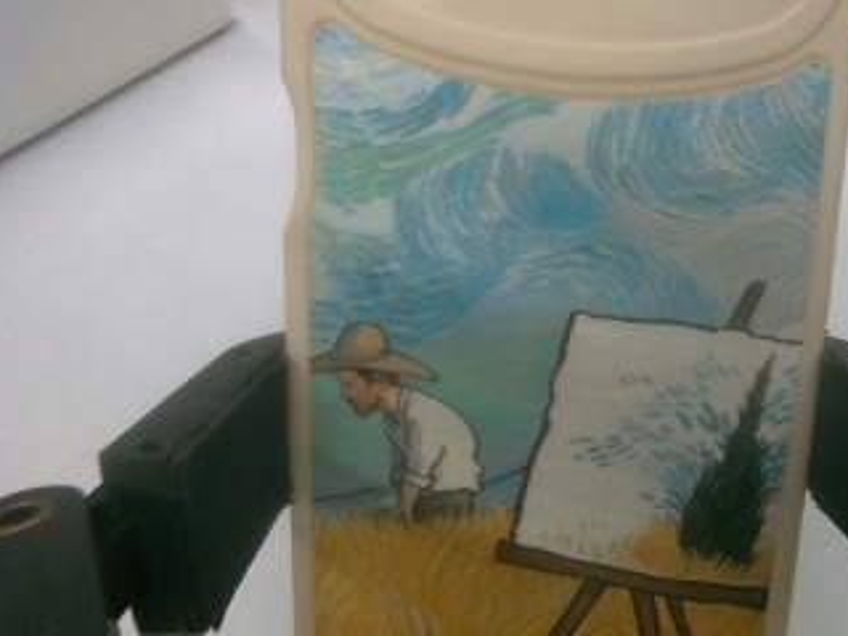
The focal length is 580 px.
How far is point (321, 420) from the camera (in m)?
0.076
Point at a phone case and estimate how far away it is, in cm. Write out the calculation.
Location: (560, 239)
Edges: (290, 318), (825, 318)
Size in pixels = 825 - 290 = 535 px
Physical size ≈ 6.8 cm
Distance = focal length × physical size / size in pixels = 580 × 6.8 / 535 = 7.4 cm
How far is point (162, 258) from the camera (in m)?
0.230
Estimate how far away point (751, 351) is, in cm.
7.1
